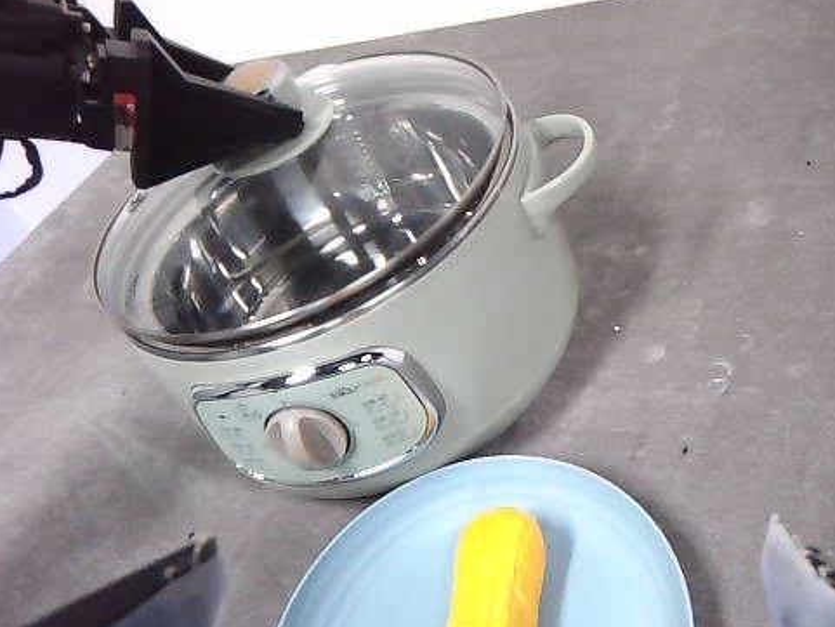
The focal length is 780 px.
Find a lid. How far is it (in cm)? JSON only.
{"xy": [217, 257], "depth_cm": 49.0}
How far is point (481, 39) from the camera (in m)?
0.822
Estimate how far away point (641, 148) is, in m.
0.597
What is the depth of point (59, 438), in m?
0.590
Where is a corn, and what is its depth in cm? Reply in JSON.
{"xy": [499, 558], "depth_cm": 35.3}
